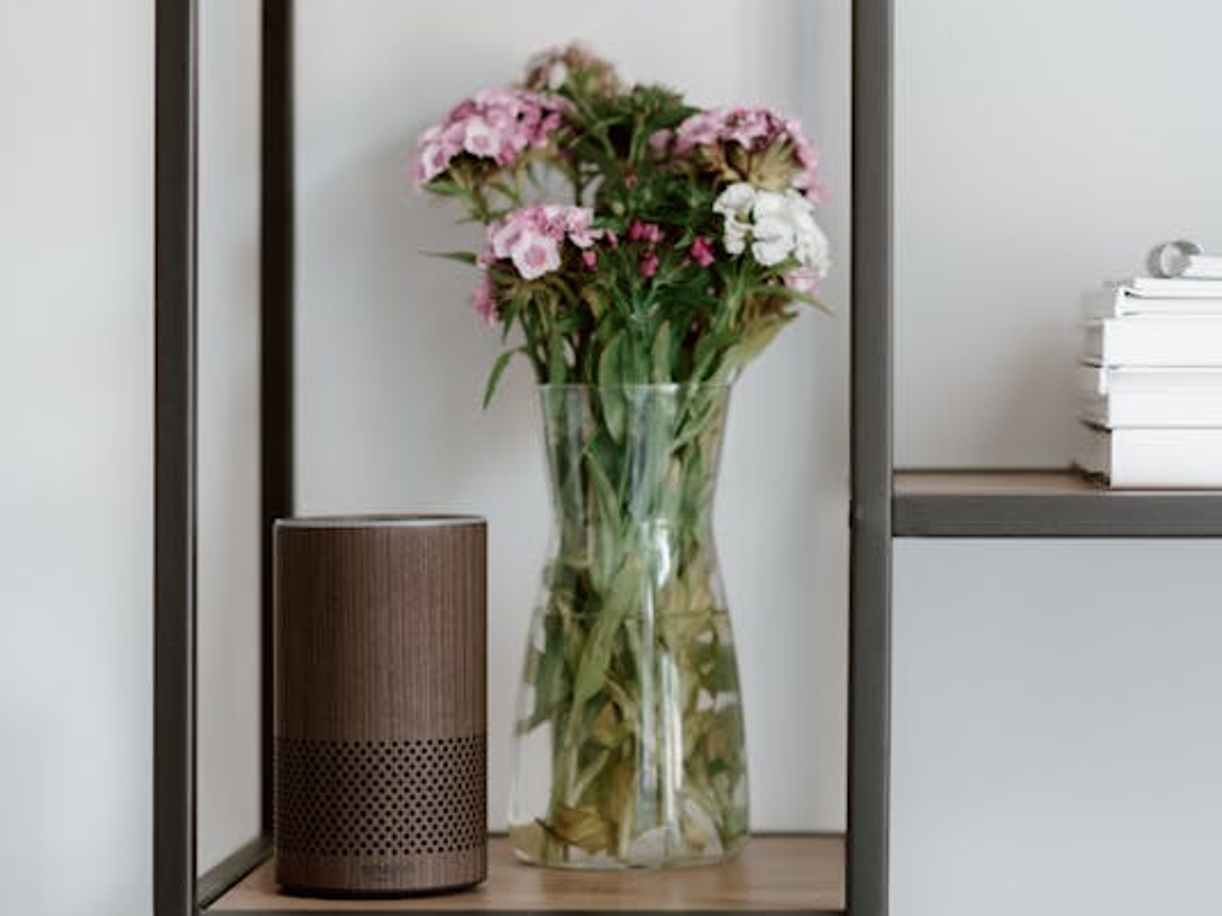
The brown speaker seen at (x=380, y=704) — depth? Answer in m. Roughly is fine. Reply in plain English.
In this image, the depth of the brown speaker seen at (x=380, y=704) is roughly 1.27 m.
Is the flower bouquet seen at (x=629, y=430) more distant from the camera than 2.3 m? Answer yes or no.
No.
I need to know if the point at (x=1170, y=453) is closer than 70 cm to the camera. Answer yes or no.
No.
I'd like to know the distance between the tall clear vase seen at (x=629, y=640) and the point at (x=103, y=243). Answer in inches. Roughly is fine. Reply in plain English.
The straight-line distance between the tall clear vase seen at (x=629, y=640) and the point at (x=103, y=243) is 12 in.
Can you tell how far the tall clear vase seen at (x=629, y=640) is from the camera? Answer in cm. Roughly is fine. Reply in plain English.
In this image, the depth of the tall clear vase seen at (x=629, y=640) is roughly 134 cm.
